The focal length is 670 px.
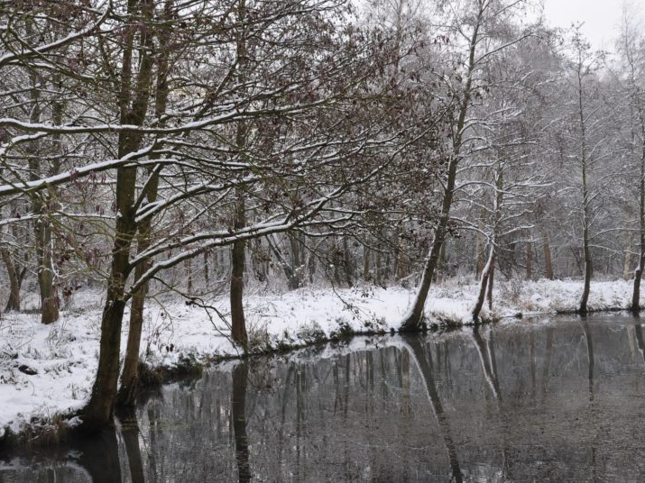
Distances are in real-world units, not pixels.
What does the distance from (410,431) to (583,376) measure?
19.4 ft

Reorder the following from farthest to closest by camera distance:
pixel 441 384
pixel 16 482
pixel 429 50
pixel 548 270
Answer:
pixel 548 270
pixel 429 50
pixel 441 384
pixel 16 482

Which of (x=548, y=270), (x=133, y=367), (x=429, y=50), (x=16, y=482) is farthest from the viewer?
(x=548, y=270)

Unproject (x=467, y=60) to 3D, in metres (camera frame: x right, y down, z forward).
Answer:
(4.50, -5.63, 21.01)

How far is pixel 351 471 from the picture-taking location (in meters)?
8.53

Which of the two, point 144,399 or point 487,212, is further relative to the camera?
point 487,212

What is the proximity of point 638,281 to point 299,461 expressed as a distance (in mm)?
22654

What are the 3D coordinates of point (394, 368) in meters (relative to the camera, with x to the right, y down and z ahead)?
(1.67, 2.95, 15.87)

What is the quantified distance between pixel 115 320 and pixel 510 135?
1532 cm

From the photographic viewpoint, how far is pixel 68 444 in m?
9.90

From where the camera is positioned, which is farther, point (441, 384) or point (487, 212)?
point (487, 212)

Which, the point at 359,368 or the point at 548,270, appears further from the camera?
the point at 548,270

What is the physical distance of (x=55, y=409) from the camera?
10.2 metres

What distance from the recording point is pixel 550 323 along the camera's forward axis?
2381 cm

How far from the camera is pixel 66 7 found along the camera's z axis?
15.2ft

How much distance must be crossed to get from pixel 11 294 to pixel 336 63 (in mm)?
20070

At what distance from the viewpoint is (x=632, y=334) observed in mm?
20423

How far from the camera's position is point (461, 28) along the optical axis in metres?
20.5

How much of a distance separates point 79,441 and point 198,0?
7.15 m

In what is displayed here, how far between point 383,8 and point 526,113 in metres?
5.59

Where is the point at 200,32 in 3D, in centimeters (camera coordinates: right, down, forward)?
(-102, -175, 553)

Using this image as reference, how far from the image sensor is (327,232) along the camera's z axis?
842 cm

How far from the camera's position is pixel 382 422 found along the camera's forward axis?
11.0 metres
